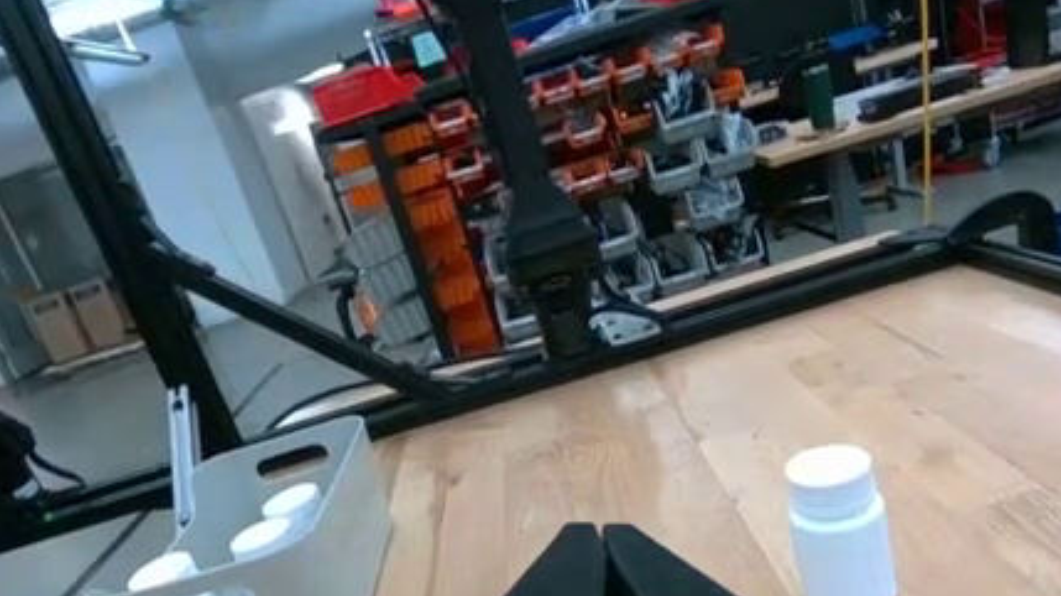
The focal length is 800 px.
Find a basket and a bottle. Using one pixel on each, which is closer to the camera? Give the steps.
Basket: at (367, 90), depth ~ 263.8 cm
Bottle: at (839, 508), depth ~ 33.9 cm
Compare the depths: 33.9 < 263.8
Answer: bottle
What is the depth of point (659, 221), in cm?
270.2
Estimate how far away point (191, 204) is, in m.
5.406
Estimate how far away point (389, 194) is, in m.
2.846
